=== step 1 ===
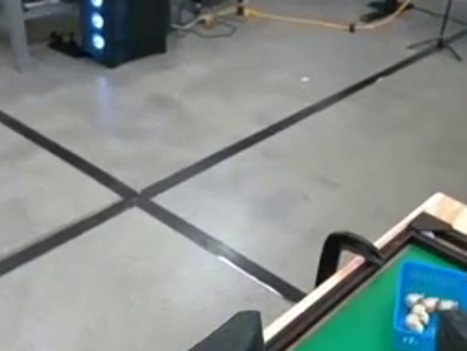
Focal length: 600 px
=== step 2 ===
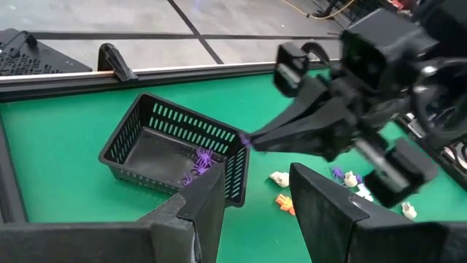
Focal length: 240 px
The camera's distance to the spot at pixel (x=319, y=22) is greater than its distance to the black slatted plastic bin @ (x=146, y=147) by 3.54m.
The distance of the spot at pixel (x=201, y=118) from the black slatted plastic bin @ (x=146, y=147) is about 0.08m.
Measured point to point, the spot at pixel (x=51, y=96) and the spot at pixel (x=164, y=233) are 0.35m apart.
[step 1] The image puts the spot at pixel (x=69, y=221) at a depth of 2.36m.
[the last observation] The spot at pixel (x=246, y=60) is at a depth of 2.16m.
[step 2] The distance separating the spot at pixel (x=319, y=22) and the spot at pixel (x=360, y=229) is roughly 4.44m.
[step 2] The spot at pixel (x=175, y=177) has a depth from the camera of 0.31m.
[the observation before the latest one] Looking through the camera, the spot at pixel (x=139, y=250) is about 2.23m away.
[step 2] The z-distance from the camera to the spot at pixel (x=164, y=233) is 0.04m.
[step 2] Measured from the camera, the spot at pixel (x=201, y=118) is 0.32m away.
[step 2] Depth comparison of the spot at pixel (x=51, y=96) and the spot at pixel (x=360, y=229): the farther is the spot at pixel (x=51, y=96).
